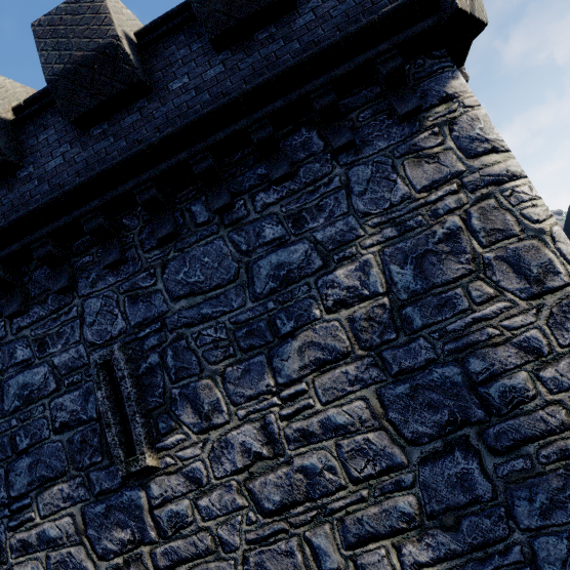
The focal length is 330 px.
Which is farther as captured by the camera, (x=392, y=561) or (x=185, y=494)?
(x=185, y=494)

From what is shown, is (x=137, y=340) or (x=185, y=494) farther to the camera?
(x=137, y=340)

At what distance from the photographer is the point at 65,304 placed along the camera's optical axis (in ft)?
18.4

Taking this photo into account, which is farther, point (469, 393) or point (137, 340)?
point (137, 340)

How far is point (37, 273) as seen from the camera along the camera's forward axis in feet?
19.2

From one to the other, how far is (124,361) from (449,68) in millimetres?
6453

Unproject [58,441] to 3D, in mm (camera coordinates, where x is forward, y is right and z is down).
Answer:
(5322, -3485, 2411)

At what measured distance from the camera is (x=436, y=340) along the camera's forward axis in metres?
4.12

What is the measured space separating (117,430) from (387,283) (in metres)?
4.43

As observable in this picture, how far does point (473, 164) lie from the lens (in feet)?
13.9

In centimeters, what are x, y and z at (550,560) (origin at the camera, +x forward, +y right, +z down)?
(359, 291, 301)

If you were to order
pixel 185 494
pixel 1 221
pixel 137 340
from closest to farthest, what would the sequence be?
pixel 185 494, pixel 137 340, pixel 1 221

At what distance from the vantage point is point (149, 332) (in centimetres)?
516

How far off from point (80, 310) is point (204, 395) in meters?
2.58

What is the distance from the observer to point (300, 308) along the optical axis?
181 inches

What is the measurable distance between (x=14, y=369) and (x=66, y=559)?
2.96m

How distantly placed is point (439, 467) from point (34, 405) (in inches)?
240

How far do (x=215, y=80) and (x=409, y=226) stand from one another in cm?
357

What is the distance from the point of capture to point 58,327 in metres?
5.59

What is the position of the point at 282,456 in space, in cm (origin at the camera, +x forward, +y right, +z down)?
(444, -2, 227)

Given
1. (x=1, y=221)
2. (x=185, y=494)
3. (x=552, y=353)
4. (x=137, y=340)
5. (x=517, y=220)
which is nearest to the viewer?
(x=552, y=353)

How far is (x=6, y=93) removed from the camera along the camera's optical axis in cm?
587

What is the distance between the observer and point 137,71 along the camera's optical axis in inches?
190
